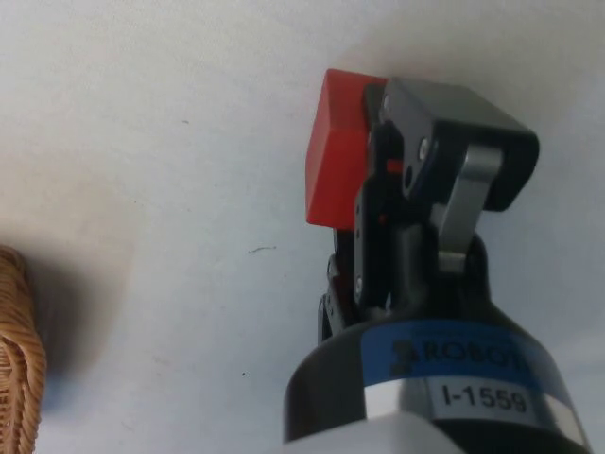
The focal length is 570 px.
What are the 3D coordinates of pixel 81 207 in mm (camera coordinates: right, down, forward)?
(-118, -16, 306)

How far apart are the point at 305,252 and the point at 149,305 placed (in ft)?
0.36

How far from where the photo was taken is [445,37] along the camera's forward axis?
242 millimetres

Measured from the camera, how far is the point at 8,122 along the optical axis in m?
0.27

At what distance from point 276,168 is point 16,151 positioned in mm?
126

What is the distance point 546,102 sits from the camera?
0.861ft

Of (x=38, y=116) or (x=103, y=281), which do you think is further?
(x=103, y=281)

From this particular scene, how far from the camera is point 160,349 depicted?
39.3cm

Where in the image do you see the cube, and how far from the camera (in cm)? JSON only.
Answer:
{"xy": [336, 151], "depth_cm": 22.0}

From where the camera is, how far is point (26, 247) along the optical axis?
0.33 meters

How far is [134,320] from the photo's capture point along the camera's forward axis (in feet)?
1.22

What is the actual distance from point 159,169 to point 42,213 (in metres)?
0.07

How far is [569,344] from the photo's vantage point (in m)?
0.39

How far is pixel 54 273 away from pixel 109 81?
0.14 meters

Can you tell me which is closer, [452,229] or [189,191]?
[452,229]

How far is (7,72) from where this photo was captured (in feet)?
0.83

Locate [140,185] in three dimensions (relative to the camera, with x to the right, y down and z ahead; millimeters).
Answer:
(-84, -26, 296)

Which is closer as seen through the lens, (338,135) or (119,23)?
(338,135)
